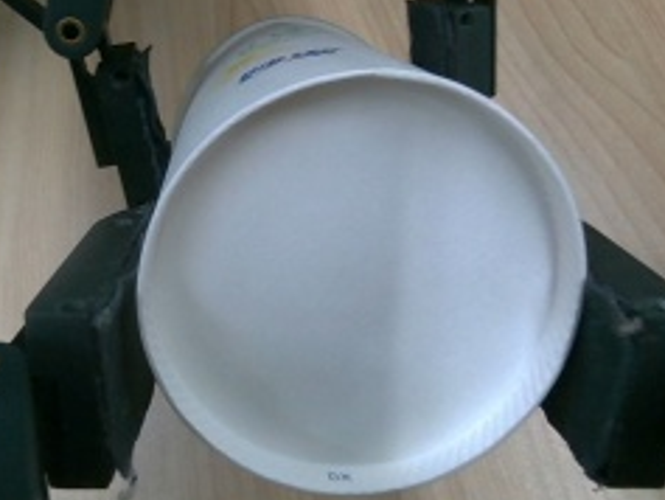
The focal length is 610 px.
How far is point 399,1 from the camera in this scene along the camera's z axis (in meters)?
0.252

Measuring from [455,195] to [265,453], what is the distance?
0.040 m

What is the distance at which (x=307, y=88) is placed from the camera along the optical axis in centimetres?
6.7

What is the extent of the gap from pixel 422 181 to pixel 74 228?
178 millimetres

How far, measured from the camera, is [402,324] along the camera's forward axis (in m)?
0.078

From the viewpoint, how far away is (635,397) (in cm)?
7.5

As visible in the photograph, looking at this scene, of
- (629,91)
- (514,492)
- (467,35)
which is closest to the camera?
(467,35)

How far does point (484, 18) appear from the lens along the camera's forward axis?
4.73 inches

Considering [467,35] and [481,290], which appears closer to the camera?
[481,290]

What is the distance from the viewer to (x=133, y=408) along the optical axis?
0.078 meters

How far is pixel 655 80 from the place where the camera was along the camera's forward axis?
218 mm

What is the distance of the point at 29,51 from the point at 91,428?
24.9cm

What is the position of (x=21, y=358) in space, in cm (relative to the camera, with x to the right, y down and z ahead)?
(-3.5, 1.2, 6.7)

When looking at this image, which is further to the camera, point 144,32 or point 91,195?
point 144,32

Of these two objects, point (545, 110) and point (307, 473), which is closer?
point (307, 473)

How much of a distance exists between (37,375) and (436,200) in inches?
1.98

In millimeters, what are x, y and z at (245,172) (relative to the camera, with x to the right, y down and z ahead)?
(-10, -9, 70)

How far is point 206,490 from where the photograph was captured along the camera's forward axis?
0.559 ft

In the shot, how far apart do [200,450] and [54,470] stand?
0.356ft

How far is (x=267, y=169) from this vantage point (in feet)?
0.230

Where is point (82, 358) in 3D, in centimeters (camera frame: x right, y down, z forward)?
(-2.8, 1.2, 6.7)

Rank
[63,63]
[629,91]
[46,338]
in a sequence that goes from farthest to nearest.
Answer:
[63,63], [629,91], [46,338]

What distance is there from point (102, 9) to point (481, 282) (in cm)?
8.3
